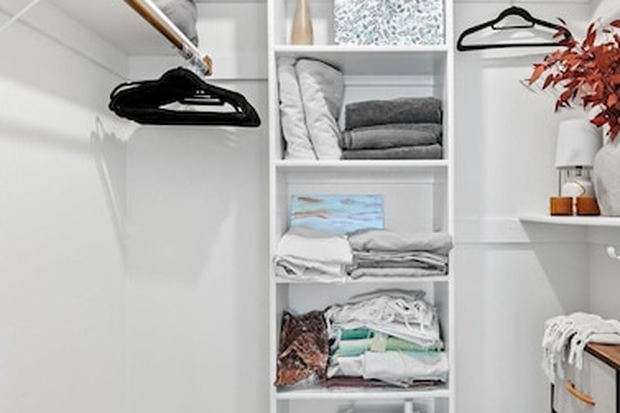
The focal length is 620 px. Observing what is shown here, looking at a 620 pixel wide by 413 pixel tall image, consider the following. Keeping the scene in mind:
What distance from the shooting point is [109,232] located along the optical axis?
7.97ft

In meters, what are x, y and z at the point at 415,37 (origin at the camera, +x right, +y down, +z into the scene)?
(0.38, -0.60, 2.16)

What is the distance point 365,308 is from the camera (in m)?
2.28

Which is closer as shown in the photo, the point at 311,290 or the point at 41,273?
the point at 41,273

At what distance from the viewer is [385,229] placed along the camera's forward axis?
2.49 m

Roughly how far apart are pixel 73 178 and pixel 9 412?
755 mm

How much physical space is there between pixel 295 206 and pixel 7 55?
111 cm

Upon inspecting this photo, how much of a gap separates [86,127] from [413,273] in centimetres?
125

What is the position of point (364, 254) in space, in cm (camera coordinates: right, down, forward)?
(20, 17, 217)

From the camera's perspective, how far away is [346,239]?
2.23 metres

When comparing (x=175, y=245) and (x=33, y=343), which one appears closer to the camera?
(x=33, y=343)

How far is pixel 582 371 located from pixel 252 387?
1.48 meters

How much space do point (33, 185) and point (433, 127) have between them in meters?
1.31

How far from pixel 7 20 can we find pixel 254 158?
3.42ft

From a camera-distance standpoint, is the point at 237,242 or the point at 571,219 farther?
the point at 237,242

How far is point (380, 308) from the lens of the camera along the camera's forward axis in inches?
89.5

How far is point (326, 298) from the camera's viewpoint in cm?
251

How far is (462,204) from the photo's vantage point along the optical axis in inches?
98.4

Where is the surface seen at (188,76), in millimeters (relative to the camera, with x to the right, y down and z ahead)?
(-398, -431, 2100)

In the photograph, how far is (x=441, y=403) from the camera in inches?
94.0

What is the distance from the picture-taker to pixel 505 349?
249cm
